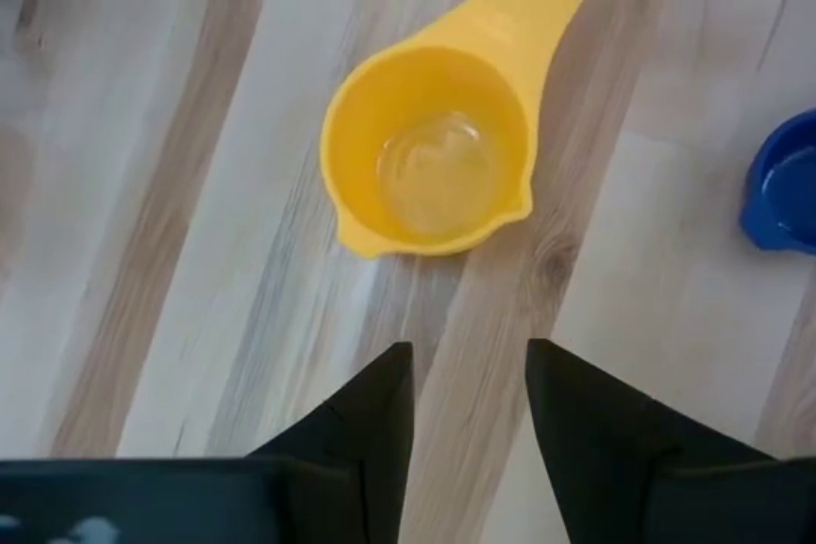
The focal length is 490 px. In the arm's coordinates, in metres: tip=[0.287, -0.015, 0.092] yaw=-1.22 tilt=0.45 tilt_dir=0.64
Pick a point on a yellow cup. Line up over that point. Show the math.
Yellow cup: at (426, 151)
Going straight down, the gripper lands at: (480, 340)
Offset right in the picture ≈ -0.021 m
Offset up in the picture ≈ 0.082 m
Picture right, in the arm's axes = (cos(yaw), sin(yaw)) = (cos(-1.22), sin(-1.22)) = (0.344, -0.939)
Picture up, in the arm's axes = (-sin(yaw), cos(yaw)) = (0.939, 0.344)
Move = offset right × picture right + offset up × picture up = -0.021 × (0.344, -0.939) + 0.082 × (0.939, 0.344) = (0.070, 0.048) m
Target = tip + move = (0.287, -0.015) + (0.070, 0.048) = (0.357, 0.033) m
Length of the move = √(0.070² + 0.048²) = 0.085 m
Lined up before the move (within 0.02 m)? 0.085 ≥ 0.02, so no
